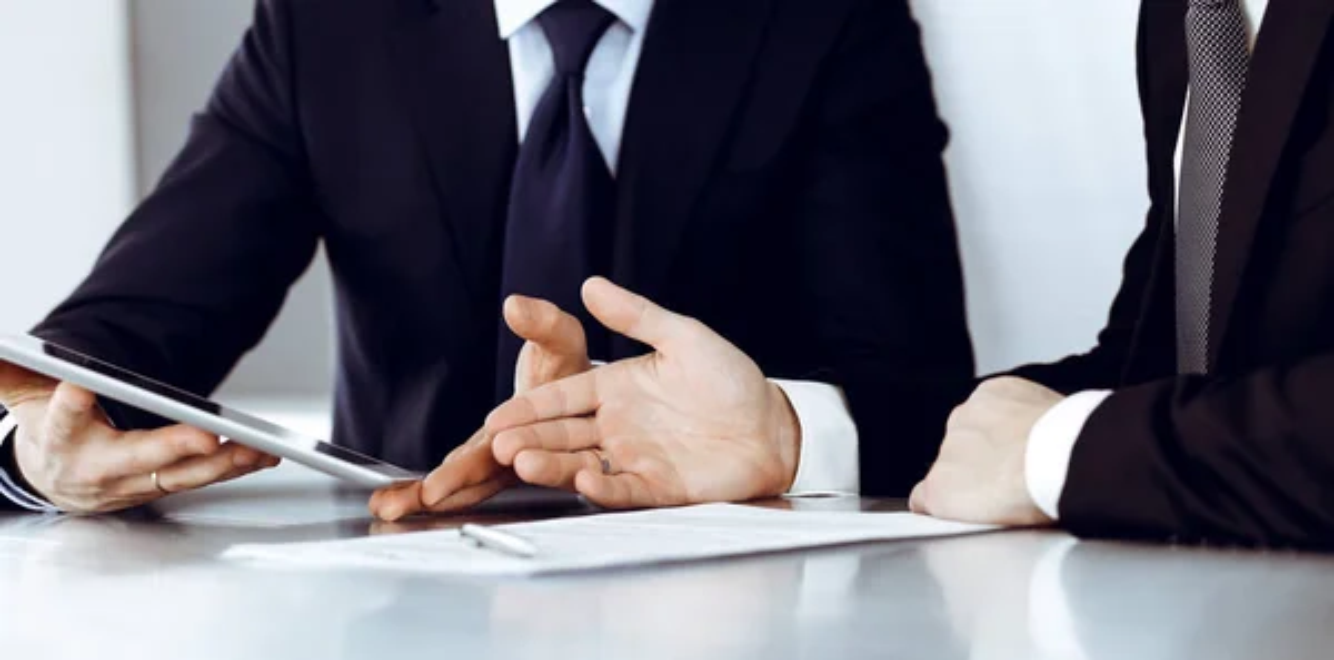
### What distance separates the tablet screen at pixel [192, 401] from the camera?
From the viewpoint of this photo, the tablet screen at pixel [192, 401] is 1.54m away.

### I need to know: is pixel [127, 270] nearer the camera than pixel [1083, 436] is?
Nope

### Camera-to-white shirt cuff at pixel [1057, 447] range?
The white shirt cuff at pixel [1057, 447] has a depth from the camera of 1.53m.

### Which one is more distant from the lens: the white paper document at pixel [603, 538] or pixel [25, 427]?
Between the white paper document at pixel [603, 538] and pixel [25, 427], the object deeper in the scene is pixel [25, 427].

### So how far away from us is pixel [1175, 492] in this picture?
The depth at pixel [1175, 492] is 1.47m.

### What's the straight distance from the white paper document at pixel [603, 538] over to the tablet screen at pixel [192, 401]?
Between the white paper document at pixel [603, 538] and the tablet screen at pixel [192, 401], the distance is 0.31m.

